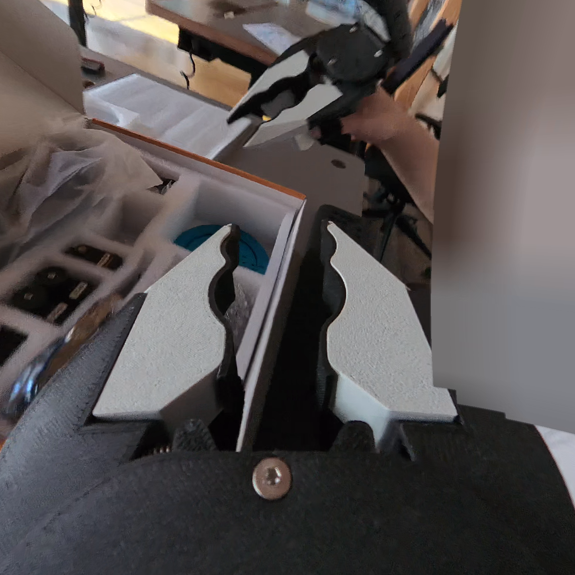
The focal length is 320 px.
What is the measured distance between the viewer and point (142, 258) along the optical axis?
0.955 ft

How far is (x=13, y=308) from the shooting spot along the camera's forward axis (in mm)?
226

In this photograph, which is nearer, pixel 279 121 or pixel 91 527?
pixel 91 527

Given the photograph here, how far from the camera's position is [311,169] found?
0.630 metres

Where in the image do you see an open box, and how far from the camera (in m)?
(195,161), 0.392 m

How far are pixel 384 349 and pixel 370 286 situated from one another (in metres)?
0.024

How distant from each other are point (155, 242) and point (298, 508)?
290mm

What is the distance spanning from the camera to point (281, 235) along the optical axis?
1.193 feet

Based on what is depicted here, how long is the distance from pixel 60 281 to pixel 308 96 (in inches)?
10.54

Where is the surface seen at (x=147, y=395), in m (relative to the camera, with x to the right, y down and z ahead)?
(-0.029, 0.022, 0.069)

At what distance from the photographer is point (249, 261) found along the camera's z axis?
0.399m

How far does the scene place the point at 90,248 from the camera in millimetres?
276

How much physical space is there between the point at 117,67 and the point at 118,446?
0.874 meters

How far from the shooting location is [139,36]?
8.951ft

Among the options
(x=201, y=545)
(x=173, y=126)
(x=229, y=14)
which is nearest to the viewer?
(x=201, y=545)

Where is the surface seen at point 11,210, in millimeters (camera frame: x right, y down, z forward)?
(-227, -66, 255)

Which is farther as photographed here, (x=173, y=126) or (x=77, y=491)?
(x=173, y=126)

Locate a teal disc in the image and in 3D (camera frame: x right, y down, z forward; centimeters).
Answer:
(251, 253), at (-4.6, -4.7, 41.1)

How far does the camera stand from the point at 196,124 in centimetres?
59.9
